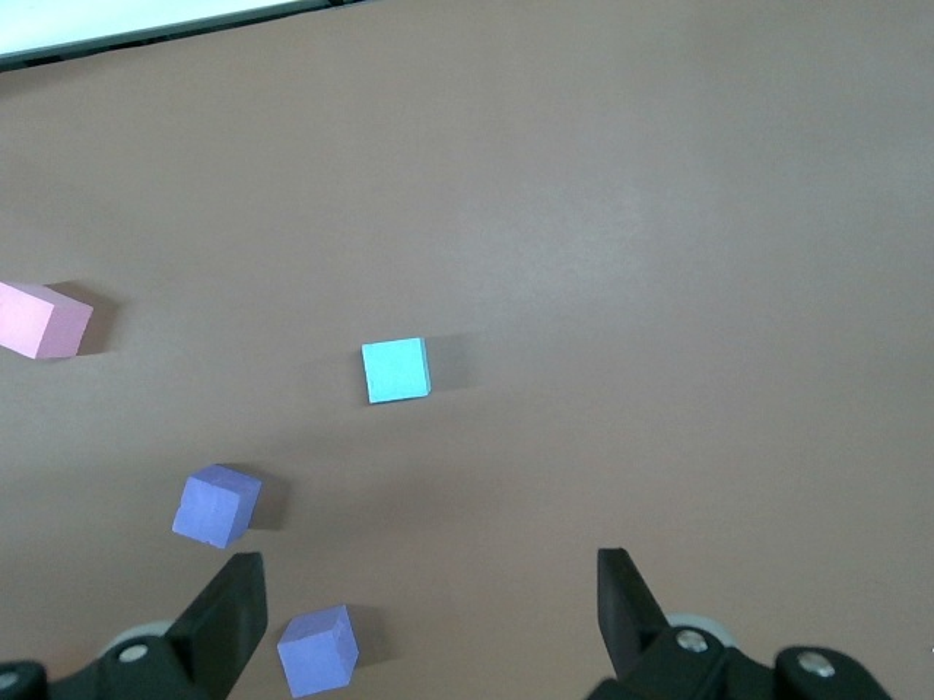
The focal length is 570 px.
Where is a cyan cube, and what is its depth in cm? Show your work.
Pixel: (394, 363)
Opposite edges: (365, 374), (428, 366)
Size in pixels = sqrt((428 - 365)^2 + (374 - 366)^2) = 64 px
Real size: about 6.4 cm
Distance = focal length * real size / size in pixels = 570 * 6.4 / 64 = 57.0 cm
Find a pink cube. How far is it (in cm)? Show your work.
Pixel: (44, 321)
Opposite edges: (46, 288), (46, 358)
Size in pixels = 358 - 288 = 70 px
Real size: about 7.6 cm
Distance = focal length * real size / size in pixels = 570 * 7.6 / 70 = 61.9 cm
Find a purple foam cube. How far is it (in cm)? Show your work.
Pixel: (318, 652)
Opposite edges: (282, 661), (355, 642)
Size in pixels = sqrt((355 - 282)^2 + (661 - 642)^2) = 75 px
Real size: about 7.7 cm
Distance = focal length * real size / size in pixels = 570 * 7.7 / 75 = 58.5 cm
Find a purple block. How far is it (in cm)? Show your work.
Pixel: (219, 496)
Opposite edges: (204, 543), (229, 468)
Size in pixels = sqrt((229 - 204)^2 + (543 - 468)^2) = 79 px
Real size: about 8.0 cm
Distance = focal length * real size / size in pixels = 570 * 8.0 / 79 = 57.7 cm
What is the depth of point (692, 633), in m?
0.106
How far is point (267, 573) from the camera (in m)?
0.641
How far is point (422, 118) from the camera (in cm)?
61.6
